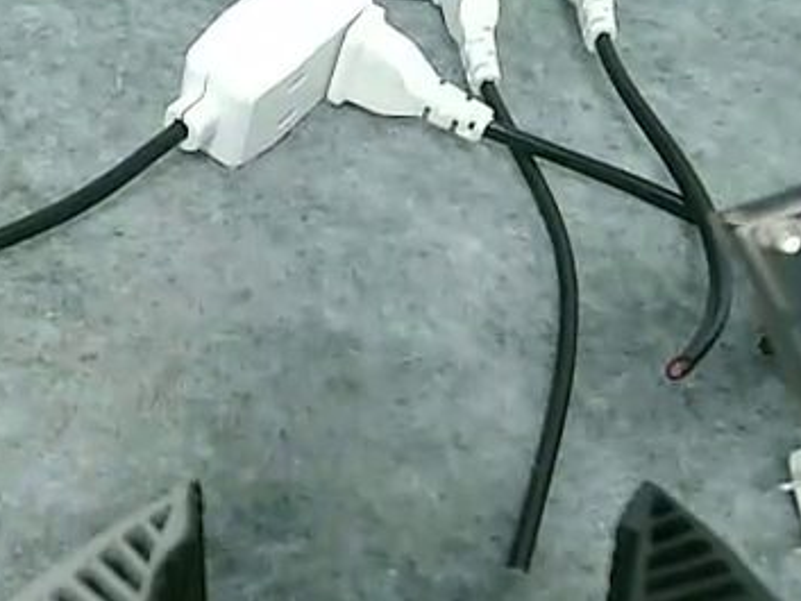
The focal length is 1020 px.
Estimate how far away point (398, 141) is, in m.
0.25
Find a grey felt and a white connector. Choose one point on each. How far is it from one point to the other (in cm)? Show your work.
Grey felt: at (309, 332), depth ≈ 21.6 cm
White connector: at (259, 66), depth ≈ 22.0 cm
Difference in the image plane ≈ 5.8 cm
Depth difference = 22.0 − 21.6 = 0.4 cm
Distance = √(difference in the image plane² + depth difference²) = √(5.8² + 0.4²) = 5.8 cm
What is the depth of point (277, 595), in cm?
18.5
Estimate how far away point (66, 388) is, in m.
0.20
